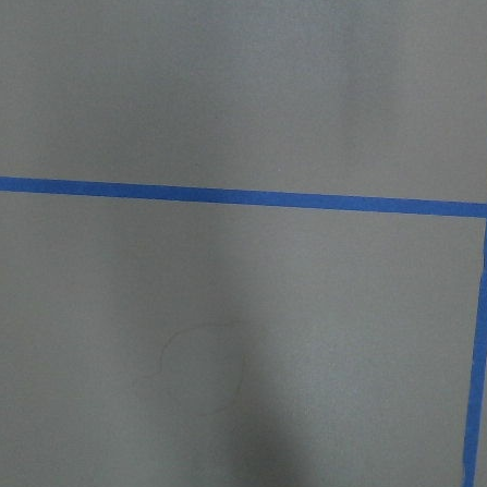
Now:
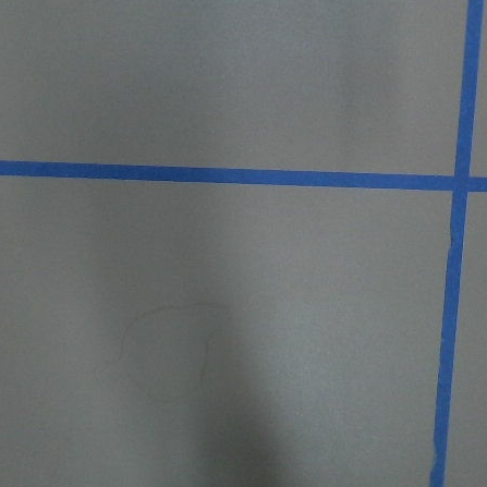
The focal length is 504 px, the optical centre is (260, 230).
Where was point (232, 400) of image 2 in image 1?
[267, 415]
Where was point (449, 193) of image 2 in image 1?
[483, 220]
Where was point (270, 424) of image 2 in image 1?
[303, 439]
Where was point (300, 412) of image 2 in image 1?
[332, 428]
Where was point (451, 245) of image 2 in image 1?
[484, 270]
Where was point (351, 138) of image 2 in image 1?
[388, 165]
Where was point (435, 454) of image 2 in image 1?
[463, 473]
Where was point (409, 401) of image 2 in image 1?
[439, 420]
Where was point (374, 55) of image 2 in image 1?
[412, 85]
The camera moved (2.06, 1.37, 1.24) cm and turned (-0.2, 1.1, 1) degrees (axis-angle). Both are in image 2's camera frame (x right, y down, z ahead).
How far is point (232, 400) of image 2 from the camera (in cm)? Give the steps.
Same point in image 1: (267, 415)
Lens distortion: small
With the camera's turn undone = (267, 415) rotated by (0.2, -1.1, -1) degrees = (261, 413)
Disparity in x = 261 − 232 = 29 px
Pixels from centre = 261 − 260 = 1 px
Depth = (focal length × move right − pixels from centre × move ahead) / disparity = (504 × 2.06 − 1 × 1.24) / 29 = (1038.24 − 1.24) / 29 = 1037 / 29 = 35.8 cm
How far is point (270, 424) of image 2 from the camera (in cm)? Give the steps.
Same point in image 1: (303, 439)
Lens distortion: small
With the camera's turn undone = (303, 439) rotated by (0.2, -1.1, -1) degrees = (297, 436)
Disparity in x = 297 − 270 = 27 px
Pixels from centre = 297 − 260 = 37 px
Depth = (focal length × move right − pixels from centre × move ahead) / disparity = (504 × 2.06 − 37 × 1.24) / 27 = (1038.24 − 45.88) / 27 = 992.36 / 27 = 36.8 cm
